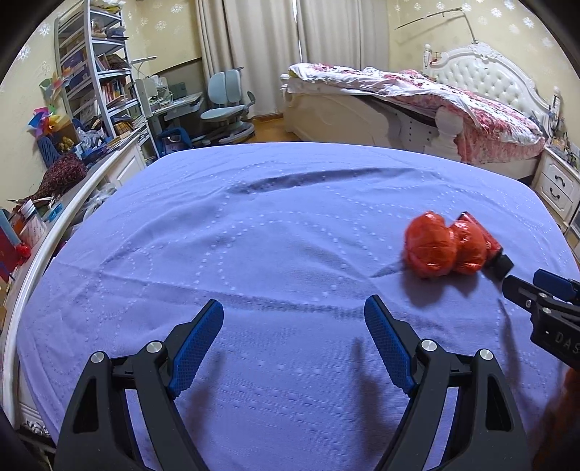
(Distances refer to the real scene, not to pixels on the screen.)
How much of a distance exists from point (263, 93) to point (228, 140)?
2.946 ft

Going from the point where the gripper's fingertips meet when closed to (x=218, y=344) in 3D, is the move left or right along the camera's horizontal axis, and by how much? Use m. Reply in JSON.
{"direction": "left", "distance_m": 0.046}

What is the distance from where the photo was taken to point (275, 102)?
2.358m

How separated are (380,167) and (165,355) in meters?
0.279

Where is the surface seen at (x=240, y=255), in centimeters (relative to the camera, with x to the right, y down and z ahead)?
(-4.1, 0.9, 17.8)

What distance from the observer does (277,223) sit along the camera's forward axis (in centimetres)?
20.1

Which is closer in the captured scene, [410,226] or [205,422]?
[205,422]

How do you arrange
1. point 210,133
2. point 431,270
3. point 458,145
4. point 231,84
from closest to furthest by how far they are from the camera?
point 431,270
point 458,145
point 231,84
point 210,133

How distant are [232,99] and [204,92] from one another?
19.72 inches

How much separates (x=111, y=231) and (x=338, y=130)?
49.85 inches

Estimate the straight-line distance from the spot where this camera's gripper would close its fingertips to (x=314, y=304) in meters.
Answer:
0.020

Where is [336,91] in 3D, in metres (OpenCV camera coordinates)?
(0.231, -0.785, 0.930)

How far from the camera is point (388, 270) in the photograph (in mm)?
154

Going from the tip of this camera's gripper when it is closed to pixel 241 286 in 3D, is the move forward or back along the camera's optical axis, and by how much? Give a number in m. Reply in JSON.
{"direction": "forward", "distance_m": 0.026}

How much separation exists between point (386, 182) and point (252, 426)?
25.9cm

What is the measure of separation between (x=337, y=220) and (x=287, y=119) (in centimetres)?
216.9

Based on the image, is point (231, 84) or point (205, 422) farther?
point (231, 84)

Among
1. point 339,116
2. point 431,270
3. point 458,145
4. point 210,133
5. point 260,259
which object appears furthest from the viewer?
point 210,133

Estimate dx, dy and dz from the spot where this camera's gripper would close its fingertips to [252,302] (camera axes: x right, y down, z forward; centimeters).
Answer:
(-2.7, 0.5, 1.7)

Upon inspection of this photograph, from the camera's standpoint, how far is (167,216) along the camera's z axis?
22.6 cm

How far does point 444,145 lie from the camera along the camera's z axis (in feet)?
1.685

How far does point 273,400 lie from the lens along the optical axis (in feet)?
0.331

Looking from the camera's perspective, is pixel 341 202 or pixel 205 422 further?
pixel 341 202

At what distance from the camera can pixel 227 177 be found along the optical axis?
0.901 feet

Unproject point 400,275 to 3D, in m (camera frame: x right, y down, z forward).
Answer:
(0.080, 0.023, 0.150)

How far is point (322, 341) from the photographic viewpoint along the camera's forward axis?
124 mm

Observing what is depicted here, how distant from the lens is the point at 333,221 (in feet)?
0.644
